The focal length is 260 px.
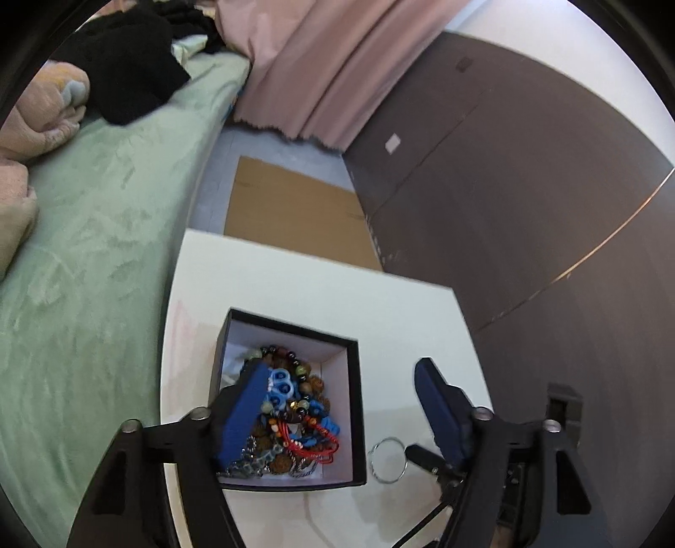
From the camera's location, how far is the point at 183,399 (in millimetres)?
160

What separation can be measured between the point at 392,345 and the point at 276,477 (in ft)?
0.677

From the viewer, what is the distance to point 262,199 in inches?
39.56

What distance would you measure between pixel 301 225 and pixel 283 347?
90.5 cm

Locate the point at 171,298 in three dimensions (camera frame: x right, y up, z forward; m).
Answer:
(-0.149, -0.004, 0.195)

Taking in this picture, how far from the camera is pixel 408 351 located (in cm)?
32.3

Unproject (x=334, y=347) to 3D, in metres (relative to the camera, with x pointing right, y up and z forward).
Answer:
(-0.004, -0.044, 0.208)

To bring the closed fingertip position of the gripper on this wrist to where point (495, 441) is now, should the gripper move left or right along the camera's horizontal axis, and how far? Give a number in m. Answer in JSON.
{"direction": "right", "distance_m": 0.047}

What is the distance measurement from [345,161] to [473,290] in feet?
4.121

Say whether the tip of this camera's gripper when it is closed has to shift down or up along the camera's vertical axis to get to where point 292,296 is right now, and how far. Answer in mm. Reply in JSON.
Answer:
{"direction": "up", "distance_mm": 32}

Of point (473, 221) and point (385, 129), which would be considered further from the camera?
point (385, 129)

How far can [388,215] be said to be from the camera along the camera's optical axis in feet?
3.855

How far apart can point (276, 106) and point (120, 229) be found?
1331 millimetres

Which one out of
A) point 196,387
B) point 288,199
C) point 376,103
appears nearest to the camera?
point 196,387

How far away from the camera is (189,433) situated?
6.1 centimetres

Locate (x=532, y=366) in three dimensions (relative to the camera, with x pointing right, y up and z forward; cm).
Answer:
(54.2, -20.7, 56.0)

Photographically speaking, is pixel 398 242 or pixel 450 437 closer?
pixel 450 437

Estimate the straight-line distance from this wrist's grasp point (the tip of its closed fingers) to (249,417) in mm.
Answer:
57

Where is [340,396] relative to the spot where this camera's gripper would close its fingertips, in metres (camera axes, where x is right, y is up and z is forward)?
(0.001, -0.049, 0.069)

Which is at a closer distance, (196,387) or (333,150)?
(196,387)

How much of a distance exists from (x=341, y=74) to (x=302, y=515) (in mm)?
1633

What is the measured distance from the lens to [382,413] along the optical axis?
25.2cm

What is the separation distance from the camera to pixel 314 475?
0.180 meters

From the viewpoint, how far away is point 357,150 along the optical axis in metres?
1.488

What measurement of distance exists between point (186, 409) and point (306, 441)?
0.094 metres

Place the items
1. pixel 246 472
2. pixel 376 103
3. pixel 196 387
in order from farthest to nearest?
pixel 376 103, pixel 196 387, pixel 246 472

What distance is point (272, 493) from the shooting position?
0.155 metres
